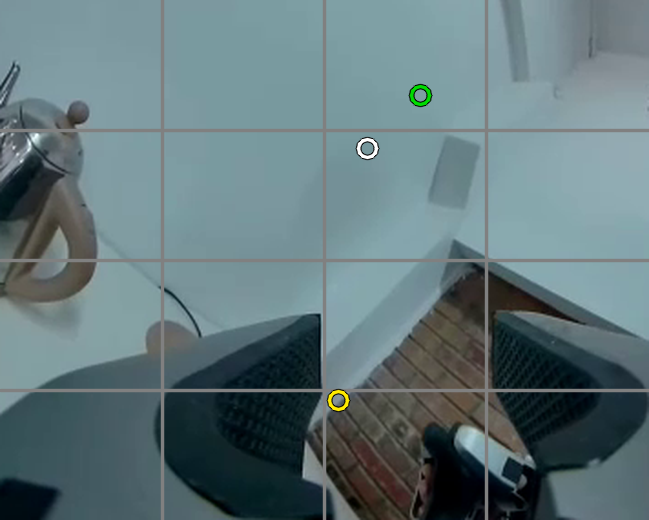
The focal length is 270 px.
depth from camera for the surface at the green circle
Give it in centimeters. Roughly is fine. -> 63
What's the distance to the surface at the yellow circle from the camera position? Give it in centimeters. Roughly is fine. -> 83
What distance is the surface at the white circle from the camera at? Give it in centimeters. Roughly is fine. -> 66
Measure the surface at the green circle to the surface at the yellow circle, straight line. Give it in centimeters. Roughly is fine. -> 92
